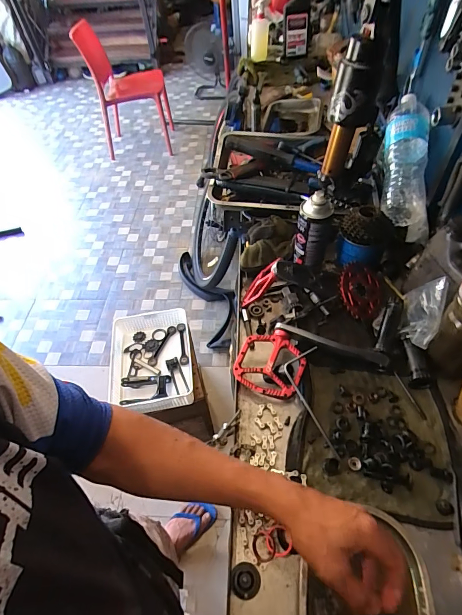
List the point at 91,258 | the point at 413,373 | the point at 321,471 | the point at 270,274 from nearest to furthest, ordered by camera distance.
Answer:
the point at 321,471 → the point at 413,373 → the point at 270,274 → the point at 91,258

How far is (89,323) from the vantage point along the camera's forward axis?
1.822m

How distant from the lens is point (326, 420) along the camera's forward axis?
22.71 inches

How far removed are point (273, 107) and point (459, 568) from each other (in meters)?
1.292

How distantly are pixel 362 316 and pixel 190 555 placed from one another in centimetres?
103.9

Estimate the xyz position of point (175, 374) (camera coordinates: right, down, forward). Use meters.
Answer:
(-0.176, 0.214, 1.136)

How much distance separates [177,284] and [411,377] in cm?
147.3

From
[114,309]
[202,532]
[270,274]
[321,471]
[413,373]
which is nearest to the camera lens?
[321,471]

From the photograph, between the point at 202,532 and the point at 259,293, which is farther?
the point at 202,532

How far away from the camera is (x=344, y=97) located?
0.446 meters

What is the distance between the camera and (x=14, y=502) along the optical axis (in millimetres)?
231

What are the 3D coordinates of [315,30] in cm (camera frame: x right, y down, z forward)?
(37.2, -122.6, 158.0)

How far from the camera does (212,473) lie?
0.385m

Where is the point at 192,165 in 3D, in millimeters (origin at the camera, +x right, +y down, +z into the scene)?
(-282, -1029, 2584)

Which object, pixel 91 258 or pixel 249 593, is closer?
pixel 249 593

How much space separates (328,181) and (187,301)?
1406mm

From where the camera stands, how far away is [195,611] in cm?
111.0

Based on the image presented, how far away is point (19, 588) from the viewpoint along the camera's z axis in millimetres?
217

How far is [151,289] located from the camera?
1934 mm

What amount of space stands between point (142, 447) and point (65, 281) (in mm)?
1849

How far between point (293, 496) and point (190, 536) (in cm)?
98.8

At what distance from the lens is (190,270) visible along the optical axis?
6.504ft

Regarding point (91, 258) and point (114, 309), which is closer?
point (114, 309)
